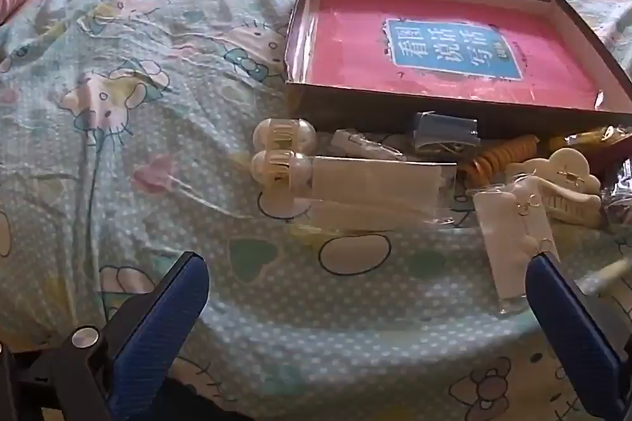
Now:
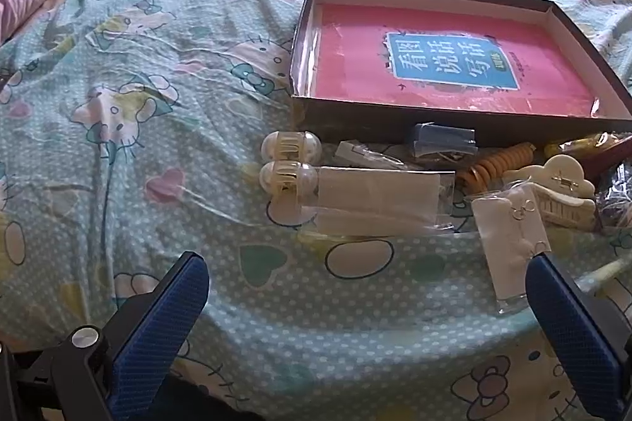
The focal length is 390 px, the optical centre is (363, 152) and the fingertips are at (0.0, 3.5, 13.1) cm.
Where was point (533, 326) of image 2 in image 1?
[535, 327]
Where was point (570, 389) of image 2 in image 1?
[571, 391]
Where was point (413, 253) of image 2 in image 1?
[412, 248]
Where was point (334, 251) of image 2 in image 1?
[329, 245]
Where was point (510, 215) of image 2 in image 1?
[514, 211]
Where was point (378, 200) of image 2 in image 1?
[375, 192]
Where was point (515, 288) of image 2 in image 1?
[517, 287]
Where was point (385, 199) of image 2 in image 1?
[383, 191]
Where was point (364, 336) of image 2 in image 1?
[360, 336]
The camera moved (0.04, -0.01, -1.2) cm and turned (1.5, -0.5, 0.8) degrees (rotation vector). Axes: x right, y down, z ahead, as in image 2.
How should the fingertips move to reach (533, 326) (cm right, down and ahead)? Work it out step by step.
In image 1: (535, 327)
Lens distortion: noticeable, but triangulation still works here
Without the rotation = (535, 327) rotated by (-1.5, 0.5, -0.8) degrees = (544, 338)
Parallax in y = 338 - 326 = 12 px
Pixels from centre = 338 - 152 = 186 px
Depth = (focal length · move down - pixels from centre · move ahead) / parallax = (390 · (-0.01) - 186 · (-1.2)) / 12 = (-3.9 - (-223.2)) / 12 = 219.3 / 12 = 18.3 cm
Right of the camera ≈ 9.4 cm
Down from the camera ≈ 9.6 cm
Offset = (right, down, depth) - fingertips = (9.4, 9.6, 18.3) - (0.0, 3.5, 13.1) = (9.4, 6.1, 5.2) cm
Between the fingers? no
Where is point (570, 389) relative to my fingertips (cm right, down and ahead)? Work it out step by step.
In image 1: (571, 391)
Lens distortion: too large to triangulate
Depth by eye ≈ 18.4 cm
Right of the camera ≈ 12.9 cm
Down from the camera ≈ 14.8 cm
Offset = (right, down, depth) - fingertips = (12.9, 14.8, 18.4) - (0.0, 3.5, 13.1) = (12.9, 11.3, 5.3) cm
Between the fingers? no
